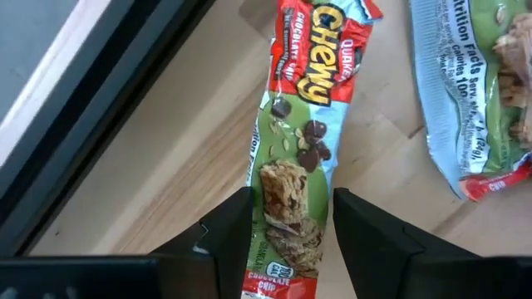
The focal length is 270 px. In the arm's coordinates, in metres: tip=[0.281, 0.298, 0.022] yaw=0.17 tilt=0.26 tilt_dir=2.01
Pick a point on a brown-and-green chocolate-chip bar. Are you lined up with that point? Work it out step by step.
Brown-and-green chocolate-chip bar: at (291, 166)
Going straight down, the gripper lands at: (293, 199)
Error right in the image ≈ 0.000 m
Error up in the image ≈ 0.015 m
Image right, in the arm's axes = (cos(yaw), sin(yaw)) = (cos(0.17), sin(0.17)) = (0.986, 0.169)
Image up, in the arm's axes = (-sin(yaw), cos(yaw)) = (-0.169, 0.986)
Move = error right * image right + error up * image up = 0.000 * (0.986, 0.169) + 0.015 * (-0.169, 0.986) = (-0.003, 0.015) m
Target = tip + move = (0.281, 0.298) + (-0.003, 0.015) = (0.278, 0.313) m
Distance to move = sqrt((-0.003)^2 + 0.015^2) = 0.015 m
Lined up (within 0.02 m)? 0.015 < 0.02, so yes
